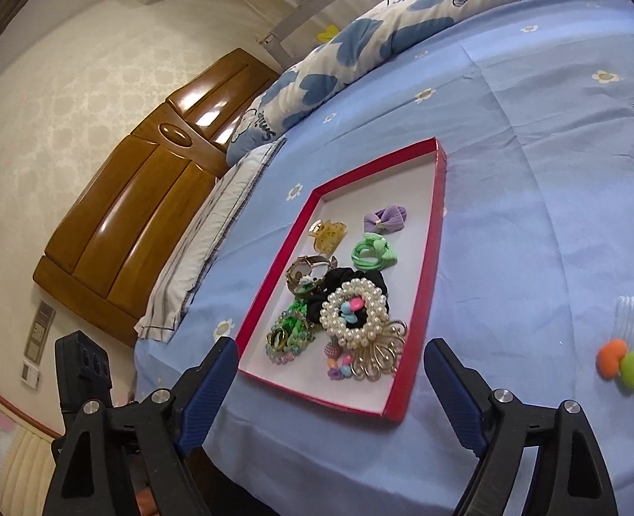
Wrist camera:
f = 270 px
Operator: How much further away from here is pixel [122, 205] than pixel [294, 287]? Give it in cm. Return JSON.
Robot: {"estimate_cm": 58.4}
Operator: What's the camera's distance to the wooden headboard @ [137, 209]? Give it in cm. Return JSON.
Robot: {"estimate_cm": 93.2}
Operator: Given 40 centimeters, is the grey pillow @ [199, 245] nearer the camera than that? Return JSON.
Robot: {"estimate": false}
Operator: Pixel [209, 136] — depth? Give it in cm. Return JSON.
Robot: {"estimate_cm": 118.7}
